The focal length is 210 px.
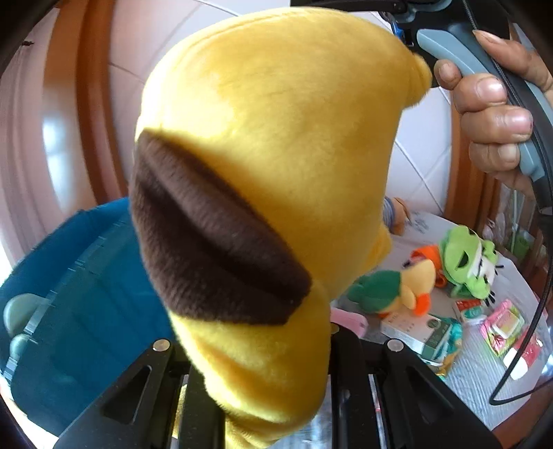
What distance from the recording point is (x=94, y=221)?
0.507 m

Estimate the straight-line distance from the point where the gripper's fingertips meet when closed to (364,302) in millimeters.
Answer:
331

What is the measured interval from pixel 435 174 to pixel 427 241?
0.439 meters

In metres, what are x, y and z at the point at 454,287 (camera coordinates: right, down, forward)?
(0.493, 0.149, 0.418)

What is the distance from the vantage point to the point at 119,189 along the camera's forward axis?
26.04 inches

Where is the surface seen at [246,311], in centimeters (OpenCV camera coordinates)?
(-0.8, 2.1, 5.5)

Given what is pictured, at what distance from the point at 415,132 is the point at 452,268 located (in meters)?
0.666

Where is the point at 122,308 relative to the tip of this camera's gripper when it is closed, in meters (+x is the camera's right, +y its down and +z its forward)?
(-0.204, 0.065, 0.086)

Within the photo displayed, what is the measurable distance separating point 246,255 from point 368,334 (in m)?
0.434

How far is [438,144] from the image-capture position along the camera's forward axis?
2.382ft

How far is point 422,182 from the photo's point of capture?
819 mm

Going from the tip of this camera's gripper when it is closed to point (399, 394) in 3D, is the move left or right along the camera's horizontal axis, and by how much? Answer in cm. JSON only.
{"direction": "right", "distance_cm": 3.9}

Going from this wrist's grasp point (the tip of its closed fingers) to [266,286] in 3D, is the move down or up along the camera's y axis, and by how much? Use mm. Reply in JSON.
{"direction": "up", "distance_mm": 20}

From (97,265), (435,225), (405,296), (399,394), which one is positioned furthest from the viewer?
(435,225)

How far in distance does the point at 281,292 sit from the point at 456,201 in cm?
112.3

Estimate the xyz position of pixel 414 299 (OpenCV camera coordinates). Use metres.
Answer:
(0.269, 0.128, 0.336)

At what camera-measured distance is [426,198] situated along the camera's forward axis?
859mm

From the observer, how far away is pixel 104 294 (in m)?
0.189

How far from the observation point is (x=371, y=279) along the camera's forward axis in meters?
0.406

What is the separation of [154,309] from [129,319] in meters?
0.070

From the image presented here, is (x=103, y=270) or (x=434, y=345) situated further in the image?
(x=434, y=345)

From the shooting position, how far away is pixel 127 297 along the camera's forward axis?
0.232 meters

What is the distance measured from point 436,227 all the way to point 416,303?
0.548 metres

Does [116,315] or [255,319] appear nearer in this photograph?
[255,319]

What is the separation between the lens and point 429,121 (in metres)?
0.675

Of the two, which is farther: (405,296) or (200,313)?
(405,296)

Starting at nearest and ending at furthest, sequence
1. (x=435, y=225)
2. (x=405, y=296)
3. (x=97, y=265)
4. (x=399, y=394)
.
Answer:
(x=399, y=394) → (x=97, y=265) → (x=405, y=296) → (x=435, y=225)
